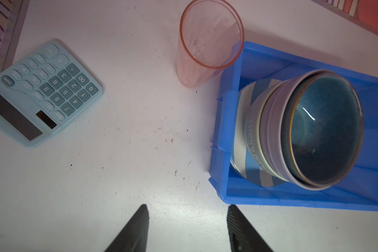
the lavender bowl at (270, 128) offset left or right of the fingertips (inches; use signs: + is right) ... 4.3
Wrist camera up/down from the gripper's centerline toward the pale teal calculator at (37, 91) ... up
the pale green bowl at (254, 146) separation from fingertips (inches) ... 6.7
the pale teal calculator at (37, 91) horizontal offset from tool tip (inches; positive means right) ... -9.8
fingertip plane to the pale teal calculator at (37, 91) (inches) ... 7.4
